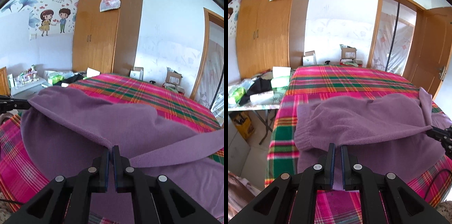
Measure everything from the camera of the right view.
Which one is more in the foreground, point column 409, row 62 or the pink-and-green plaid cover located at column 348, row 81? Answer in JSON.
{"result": "pink-and-green plaid cover located at column 348, row 81"}
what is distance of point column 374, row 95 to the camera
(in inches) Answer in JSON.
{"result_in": 14.3}
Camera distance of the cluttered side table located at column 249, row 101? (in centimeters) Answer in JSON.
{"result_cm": 45.1}
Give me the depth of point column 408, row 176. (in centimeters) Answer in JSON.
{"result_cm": 14.0}
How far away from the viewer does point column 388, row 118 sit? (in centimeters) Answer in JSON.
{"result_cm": 23.0}
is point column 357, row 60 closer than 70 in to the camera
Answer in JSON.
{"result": true}
